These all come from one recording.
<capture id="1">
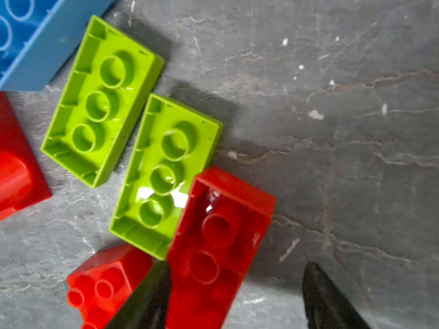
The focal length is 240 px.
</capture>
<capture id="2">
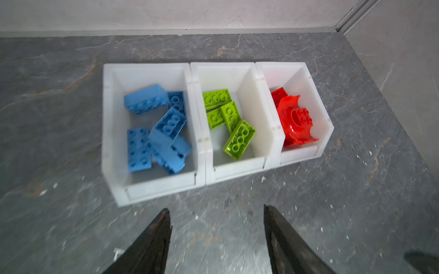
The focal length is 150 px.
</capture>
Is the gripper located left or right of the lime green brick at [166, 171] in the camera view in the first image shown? right
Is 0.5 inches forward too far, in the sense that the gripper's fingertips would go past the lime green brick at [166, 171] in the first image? no
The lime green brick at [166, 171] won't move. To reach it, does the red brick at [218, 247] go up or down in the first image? up
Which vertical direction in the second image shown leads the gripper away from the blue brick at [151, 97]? down
